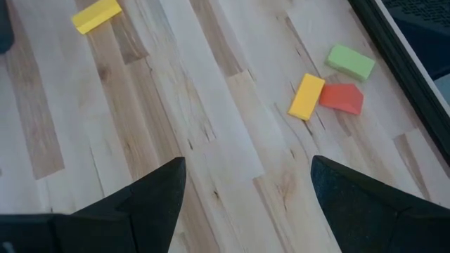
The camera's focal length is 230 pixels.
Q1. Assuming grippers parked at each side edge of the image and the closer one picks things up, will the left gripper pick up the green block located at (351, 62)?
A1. no

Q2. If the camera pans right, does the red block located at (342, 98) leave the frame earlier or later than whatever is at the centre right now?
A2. later

